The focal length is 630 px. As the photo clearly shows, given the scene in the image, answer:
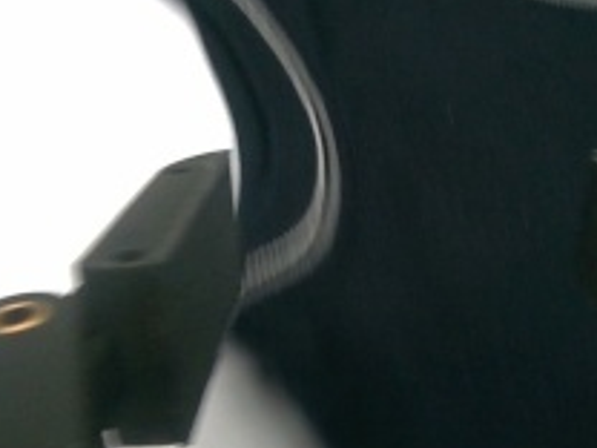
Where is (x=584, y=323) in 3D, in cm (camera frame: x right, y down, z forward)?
(8.3, 2.9, 17.2)

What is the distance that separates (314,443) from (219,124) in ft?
0.377

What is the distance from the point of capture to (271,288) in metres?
0.177

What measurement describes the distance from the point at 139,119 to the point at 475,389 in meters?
0.140

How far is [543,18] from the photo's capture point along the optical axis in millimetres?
272

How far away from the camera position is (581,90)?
248mm

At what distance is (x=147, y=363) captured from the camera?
0.266 ft

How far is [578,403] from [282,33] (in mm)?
171

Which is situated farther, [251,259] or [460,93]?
[460,93]

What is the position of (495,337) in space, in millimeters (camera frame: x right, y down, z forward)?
(56, 32, 170)

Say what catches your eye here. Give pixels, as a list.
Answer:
- vest (575,182)

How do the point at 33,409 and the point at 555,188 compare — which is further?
the point at 555,188

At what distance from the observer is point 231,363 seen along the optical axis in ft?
0.540

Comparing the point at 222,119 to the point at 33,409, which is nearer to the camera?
the point at 33,409

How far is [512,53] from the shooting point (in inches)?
10.07

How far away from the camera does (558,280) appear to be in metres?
0.182

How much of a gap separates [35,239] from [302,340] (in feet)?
0.265

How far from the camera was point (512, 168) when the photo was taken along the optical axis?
0.213 m
